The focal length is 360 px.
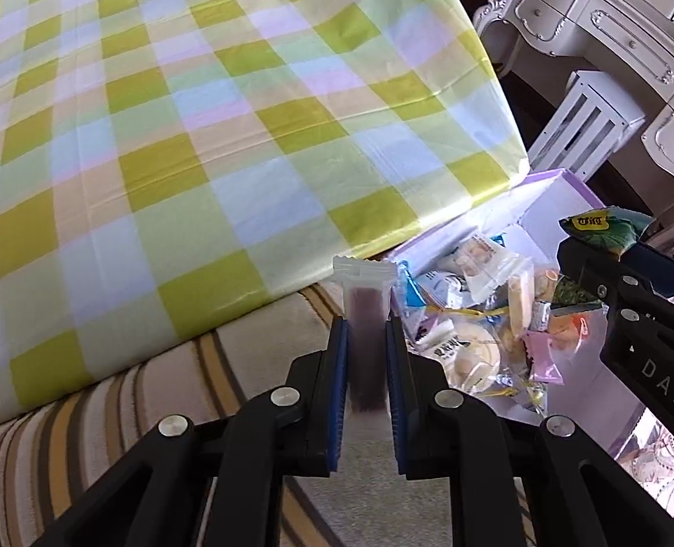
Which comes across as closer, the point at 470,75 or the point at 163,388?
the point at 163,388

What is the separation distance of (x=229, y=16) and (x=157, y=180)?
0.25m

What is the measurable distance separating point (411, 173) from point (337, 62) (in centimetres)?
15.3

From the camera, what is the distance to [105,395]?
0.450 feet

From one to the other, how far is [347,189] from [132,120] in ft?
0.60

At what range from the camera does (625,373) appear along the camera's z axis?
0.257 feet

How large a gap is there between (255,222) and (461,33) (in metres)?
0.27

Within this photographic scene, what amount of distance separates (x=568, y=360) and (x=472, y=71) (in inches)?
13.78

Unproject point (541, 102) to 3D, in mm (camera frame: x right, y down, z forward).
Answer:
(1043, -863, 1476)

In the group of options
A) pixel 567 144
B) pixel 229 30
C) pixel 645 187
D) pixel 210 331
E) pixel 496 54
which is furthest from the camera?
pixel 496 54

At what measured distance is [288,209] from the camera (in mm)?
223

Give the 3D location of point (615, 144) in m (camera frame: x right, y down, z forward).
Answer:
(0.900, -0.400, 0.856)

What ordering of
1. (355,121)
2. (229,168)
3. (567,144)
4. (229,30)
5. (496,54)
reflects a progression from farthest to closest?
1. (496,54)
2. (567,144)
3. (229,30)
4. (355,121)
5. (229,168)

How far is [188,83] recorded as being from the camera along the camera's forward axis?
0.27 meters

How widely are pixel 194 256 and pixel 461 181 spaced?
203 millimetres

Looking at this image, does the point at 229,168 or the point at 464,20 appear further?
the point at 464,20

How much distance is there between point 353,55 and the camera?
1.045ft

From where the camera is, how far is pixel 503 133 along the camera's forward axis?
297 mm

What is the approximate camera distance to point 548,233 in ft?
1.37

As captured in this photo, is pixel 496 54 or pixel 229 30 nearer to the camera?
pixel 229 30

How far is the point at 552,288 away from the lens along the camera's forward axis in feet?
1.16

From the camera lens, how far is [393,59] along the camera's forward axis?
315 mm

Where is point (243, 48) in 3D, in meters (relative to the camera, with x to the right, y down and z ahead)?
(-0.097, -0.220, 0.300)
